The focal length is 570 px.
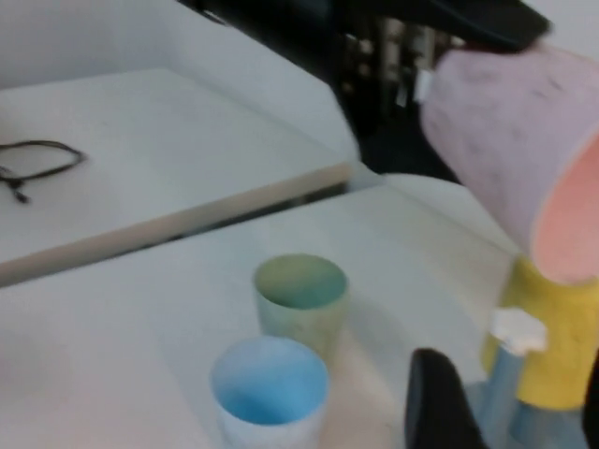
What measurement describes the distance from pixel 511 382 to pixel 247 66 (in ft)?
2.718

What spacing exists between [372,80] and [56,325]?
39.2cm

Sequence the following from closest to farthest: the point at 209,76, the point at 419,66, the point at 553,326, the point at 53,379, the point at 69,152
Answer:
1. the point at 419,66
2. the point at 553,326
3. the point at 53,379
4. the point at 69,152
5. the point at 209,76

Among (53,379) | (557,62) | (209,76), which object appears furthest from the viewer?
(209,76)

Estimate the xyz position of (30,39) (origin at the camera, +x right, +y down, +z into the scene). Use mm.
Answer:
(-559, -413, 1198)

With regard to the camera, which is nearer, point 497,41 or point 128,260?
point 497,41

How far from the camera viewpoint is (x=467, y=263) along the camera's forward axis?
0.642 meters

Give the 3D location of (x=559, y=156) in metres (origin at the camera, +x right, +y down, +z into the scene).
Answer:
(0.086, -0.026, 0.189)

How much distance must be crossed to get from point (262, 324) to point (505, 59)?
11.97 inches

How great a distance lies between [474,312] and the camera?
0.566 m

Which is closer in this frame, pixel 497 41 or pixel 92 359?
pixel 497 41

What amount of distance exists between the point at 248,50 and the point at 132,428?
0.752m

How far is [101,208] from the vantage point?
74.5cm

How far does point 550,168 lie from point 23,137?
91.7 centimetres

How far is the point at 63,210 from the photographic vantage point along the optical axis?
0.737m

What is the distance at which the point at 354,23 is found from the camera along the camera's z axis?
0.276m

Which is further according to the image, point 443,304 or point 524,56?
point 443,304

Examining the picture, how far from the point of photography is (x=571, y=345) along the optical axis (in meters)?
0.374

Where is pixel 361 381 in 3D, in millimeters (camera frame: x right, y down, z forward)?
(54, 122, 481)

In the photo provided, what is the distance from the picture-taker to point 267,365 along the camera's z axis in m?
0.397

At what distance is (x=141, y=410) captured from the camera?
451 mm

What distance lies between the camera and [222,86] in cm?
113.1

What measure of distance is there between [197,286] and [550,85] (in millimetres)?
447
